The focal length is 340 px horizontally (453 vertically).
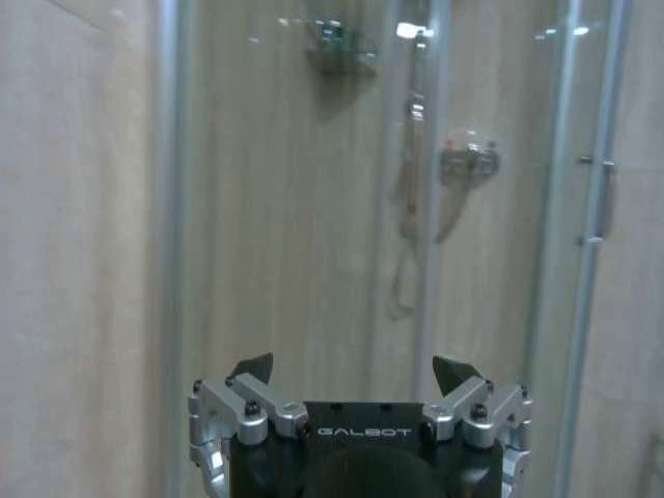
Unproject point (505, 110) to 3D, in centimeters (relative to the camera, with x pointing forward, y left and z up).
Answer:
(70.2, -35.8, 22.3)

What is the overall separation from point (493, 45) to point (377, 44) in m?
0.34

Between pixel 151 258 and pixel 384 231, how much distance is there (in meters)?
0.38

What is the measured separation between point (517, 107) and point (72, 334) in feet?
2.77

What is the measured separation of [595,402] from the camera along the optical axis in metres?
1.12

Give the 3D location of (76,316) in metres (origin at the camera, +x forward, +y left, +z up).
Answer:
(0.453, 0.344, -0.064)

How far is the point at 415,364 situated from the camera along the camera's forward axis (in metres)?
0.54

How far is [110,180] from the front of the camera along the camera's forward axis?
483mm

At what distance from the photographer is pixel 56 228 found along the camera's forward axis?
0.42 metres

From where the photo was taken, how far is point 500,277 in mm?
695

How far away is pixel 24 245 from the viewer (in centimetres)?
39.2

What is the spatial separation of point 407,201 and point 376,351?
0.589 ft

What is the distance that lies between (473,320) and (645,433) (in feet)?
2.94

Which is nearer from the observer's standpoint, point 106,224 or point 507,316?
point 106,224

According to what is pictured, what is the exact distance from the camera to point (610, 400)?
111.0 cm

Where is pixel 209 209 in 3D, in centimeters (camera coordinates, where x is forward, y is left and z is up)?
(52.1, 19.2, 5.1)

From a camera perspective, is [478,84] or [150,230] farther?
[478,84]

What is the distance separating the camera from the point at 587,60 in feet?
2.53

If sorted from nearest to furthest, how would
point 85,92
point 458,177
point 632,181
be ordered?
point 85,92 → point 458,177 → point 632,181

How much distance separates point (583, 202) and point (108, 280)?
94.6 centimetres

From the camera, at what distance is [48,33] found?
1.313 feet

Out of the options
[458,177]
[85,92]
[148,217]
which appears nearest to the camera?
[85,92]

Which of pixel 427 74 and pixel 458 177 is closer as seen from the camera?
pixel 427 74
